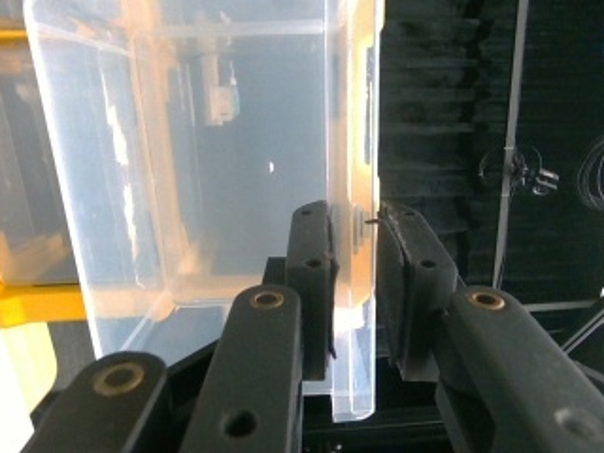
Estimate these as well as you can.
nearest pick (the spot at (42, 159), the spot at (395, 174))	the spot at (42, 159)
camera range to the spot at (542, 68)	6.1ft
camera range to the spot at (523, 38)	6.0ft
